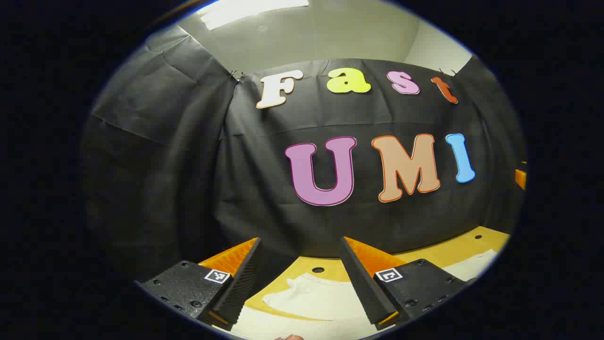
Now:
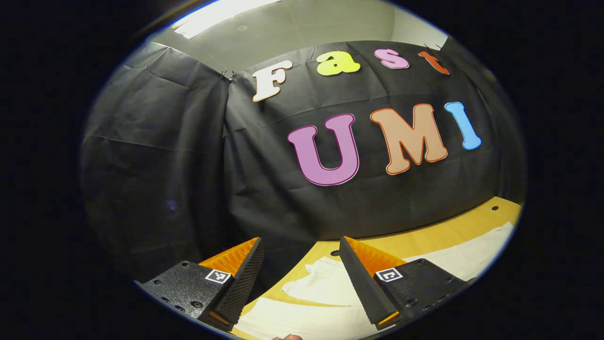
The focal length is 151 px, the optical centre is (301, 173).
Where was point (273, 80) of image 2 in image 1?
[281, 89]
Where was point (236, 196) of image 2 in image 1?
[223, 202]
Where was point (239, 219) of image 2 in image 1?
[223, 226]
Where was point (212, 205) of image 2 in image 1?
[197, 209]
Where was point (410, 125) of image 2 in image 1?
[409, 155]
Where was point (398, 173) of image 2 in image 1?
[389, 201]
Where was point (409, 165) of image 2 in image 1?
[401, 194]
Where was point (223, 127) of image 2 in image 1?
[221, 130]
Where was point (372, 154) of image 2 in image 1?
[367, 180]
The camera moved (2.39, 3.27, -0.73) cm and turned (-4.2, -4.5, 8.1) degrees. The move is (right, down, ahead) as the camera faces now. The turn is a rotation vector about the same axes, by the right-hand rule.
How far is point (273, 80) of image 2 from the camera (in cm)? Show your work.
In image 1: (281, 89)
Lens distortion: too large to triangulate
Estimated depth ≈ 67.4 cm
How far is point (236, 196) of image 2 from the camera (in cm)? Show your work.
In image 1: (223, 202)
Lens distortion: too large to triangulate
Estimated depth ≈ 73.7 cm
